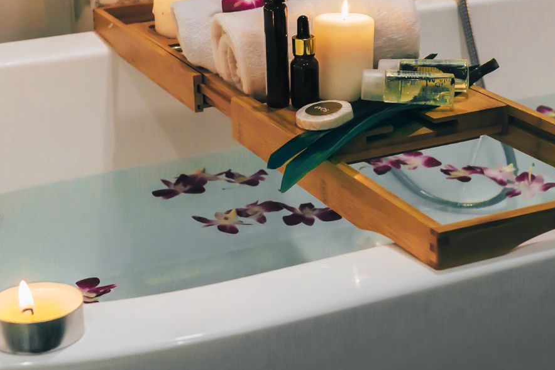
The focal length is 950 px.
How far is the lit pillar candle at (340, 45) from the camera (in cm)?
110.7
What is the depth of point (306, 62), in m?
1.103
